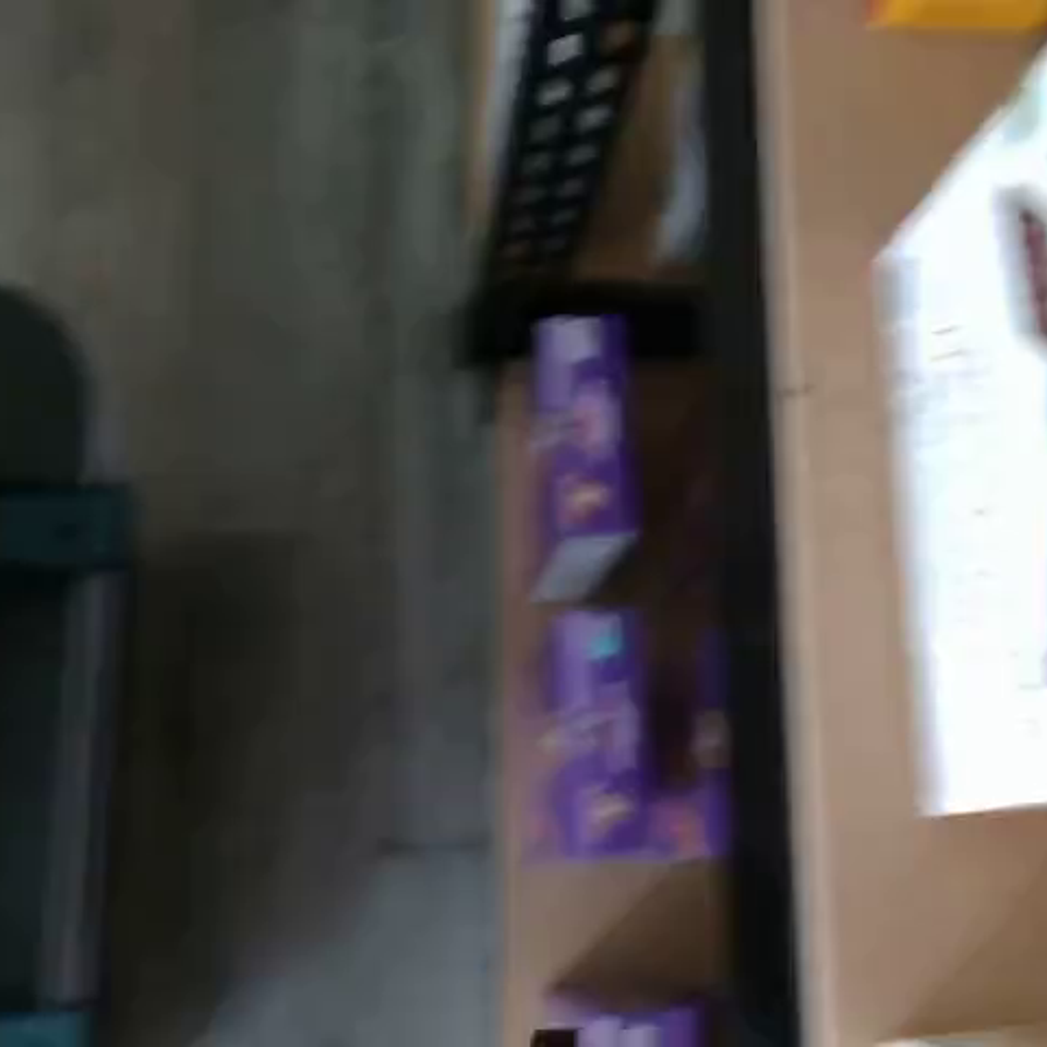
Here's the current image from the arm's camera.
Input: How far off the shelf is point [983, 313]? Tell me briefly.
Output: It's 53 millimetres up.
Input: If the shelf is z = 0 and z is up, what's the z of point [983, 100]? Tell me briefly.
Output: Its height is 0 millimetres.
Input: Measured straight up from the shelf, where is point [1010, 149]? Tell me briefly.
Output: It's 71 millimetres up.
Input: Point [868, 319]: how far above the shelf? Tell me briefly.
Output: It's 0 millimetres up.
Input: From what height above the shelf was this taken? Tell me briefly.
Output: It's 297 millimetres up.
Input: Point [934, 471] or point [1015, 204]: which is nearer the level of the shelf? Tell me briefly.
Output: It's point [934, 471].
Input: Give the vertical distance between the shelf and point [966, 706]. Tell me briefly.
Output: Its height is 26 millimetres.
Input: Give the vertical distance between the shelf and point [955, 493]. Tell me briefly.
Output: It's 32 millimetres up.
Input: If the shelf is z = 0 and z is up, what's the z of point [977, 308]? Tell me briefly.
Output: It's 50 millimetres up.
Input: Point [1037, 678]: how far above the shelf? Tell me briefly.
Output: Its height is 60 millimetres.
